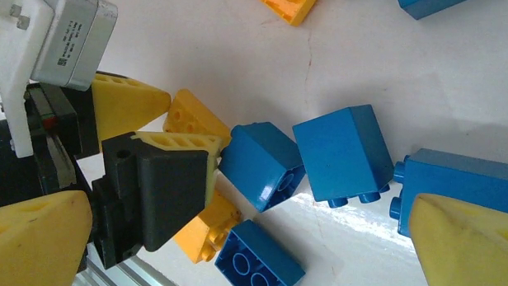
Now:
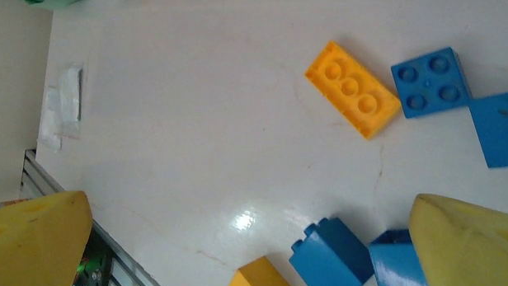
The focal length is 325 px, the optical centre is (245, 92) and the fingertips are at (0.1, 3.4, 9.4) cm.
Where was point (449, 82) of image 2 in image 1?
out of view
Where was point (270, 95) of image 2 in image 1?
[199, 9]
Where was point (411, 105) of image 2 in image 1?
out of view
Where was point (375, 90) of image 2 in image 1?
out of view
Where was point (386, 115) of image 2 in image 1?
out of view
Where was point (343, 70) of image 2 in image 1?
out of view
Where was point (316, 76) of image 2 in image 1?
out of view
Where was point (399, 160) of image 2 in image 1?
[326, 43]
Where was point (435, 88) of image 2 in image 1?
out of view
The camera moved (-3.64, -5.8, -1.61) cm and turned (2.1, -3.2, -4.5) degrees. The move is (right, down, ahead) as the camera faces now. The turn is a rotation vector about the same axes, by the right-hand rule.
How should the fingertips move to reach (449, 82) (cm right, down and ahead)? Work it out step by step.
In image 1: out of view, so can't triangulate
Estimated depth ≈ 16.5 cm
Right of the camera = (x - centre x) · depth / focal length = (449 - 245) · 16.5 / 325 = 10.4 cm
Down from the camera = (y - centre y) · depth / focal length = (82 - 92) · 16.5 / 325 = -0.5 cm
From the fingertips = (right, down, depth) - fingertips = (10.4, -0.5, 16.5) - (0.1, 3.4, 9.4) = (10.3, -3.9, 7.1) cm
Is that point where the fingertips would close? no
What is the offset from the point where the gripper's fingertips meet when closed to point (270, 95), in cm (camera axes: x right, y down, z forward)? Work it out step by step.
In image 1: (199, 9)
Lens distortion: small
Corrected for the turn = (199, 9) rotated by (-2.1, 3.2, 4.5) degrees = (224, 19)
Parallax in y = 19 - 95 = -76 px
Pixels from centre = 19 - 92 = -73 px
Depth = (focal length · move down - pixels from centre · move ahead) / parallax = (325 · (-5.8) - (-73) · (-1.61)) / (-76) = (-1885 - 117.53) / (-76) = -2002.53 / (-76) = 26.3 cm
Right of the camera = (x - centre x) · depth / focal length = (270 - 245) · 26.3 / 325 = 2.0 cm
Down from the camera = (y - centre y) · depth / focal length = (95 - 92) · 26.3 / 325 = 0.2 cm
From the fingertips = (right, down, depth) - fingertips = (2.0, 0.2, 26.3) - (0.1, 3.4, 9.4) = (1.9, -3.2, 16.9) cm
Is that point where the fingertips would close? no
